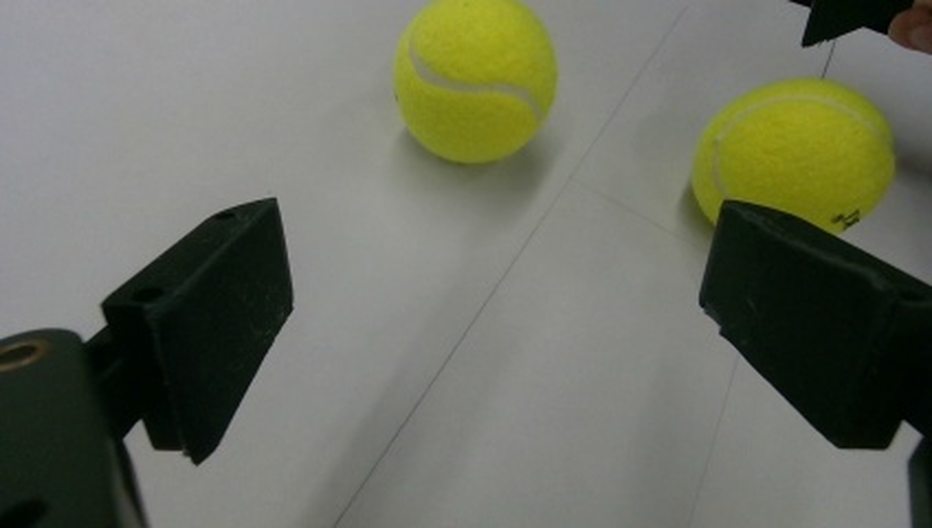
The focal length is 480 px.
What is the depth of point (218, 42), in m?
0.24
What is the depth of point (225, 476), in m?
0.14
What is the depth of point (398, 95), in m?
0.19
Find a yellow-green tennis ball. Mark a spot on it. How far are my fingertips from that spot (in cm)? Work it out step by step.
Where the fingertips would meet: pixel (486, 243), depth ≈ 10.8 cm
Yellow-green tennis ball: pixel (473, 56), depth ≈ 16.5 cm
Forward = object depth - fingertip depth = 16.5 - 10.8 = 5.7 cm
Right of the fingertips ≈ -0.2 cm
Down from the fingertips ≈ -6.7 cm
Straight-line distance = √(forward² + right² + down²) = √(5.7² + (-0.2)² + (-6.7)²) = 8.8 cm
